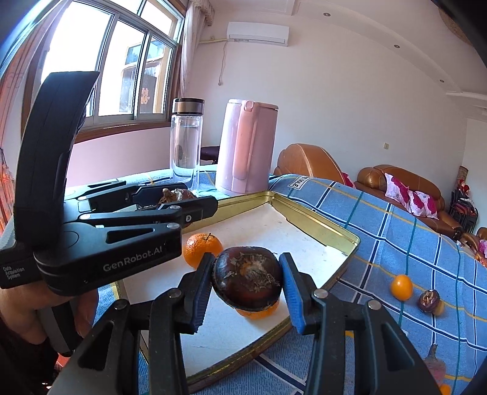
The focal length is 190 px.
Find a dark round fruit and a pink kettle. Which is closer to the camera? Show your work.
Dark round fruit: pixel (247, 275), depth ≈ 9.6 cm
Pink kettle: pixel (249, 124), depth ≈ 31.8 cm
Depths: 9.6 < 31.8
Answer: dark round fruit
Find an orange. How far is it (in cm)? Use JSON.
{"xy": [200, 243], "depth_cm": 20.7}
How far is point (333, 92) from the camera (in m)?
1.95
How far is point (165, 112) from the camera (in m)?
1.83
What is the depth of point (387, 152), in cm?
214.4
